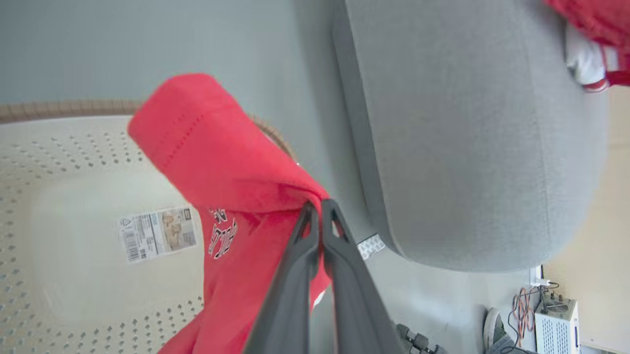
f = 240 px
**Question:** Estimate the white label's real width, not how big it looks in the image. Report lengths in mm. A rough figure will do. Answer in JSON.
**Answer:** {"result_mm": 58}

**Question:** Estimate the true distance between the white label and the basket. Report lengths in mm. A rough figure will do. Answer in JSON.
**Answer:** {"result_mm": 127}

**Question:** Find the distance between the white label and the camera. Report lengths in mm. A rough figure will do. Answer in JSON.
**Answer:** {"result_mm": 307}

